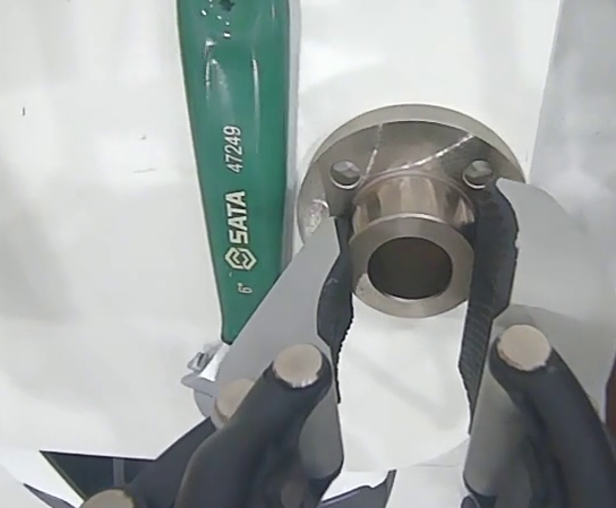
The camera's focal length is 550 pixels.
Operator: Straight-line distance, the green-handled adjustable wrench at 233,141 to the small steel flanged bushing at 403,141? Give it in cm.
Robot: Measured in 3D, the distance from the green-handled adjustable wrench at 233,141 to the small steel flanged bushing at 403,141 is 3.7 centimeters.
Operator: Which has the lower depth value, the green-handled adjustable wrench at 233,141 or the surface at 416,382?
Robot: Comparing the green-handled adjustable wrench at 233,141 with the surface at 416,382, the nearer to the camera is the green-handled adjustable wrench at 233,141.
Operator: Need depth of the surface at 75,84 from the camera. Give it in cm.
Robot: Along the camera's viewing axis, the surface at 75,84 is 13.4 centimeters out.
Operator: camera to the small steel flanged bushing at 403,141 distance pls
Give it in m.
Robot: Measured from the camera, the small steel flanged bushing at 403,141 is 0.118 meters away.
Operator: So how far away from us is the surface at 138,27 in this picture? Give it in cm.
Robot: The camera is separated from the surface at 138,27 by 12.1 centimeters.
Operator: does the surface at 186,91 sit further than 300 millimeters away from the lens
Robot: Nope
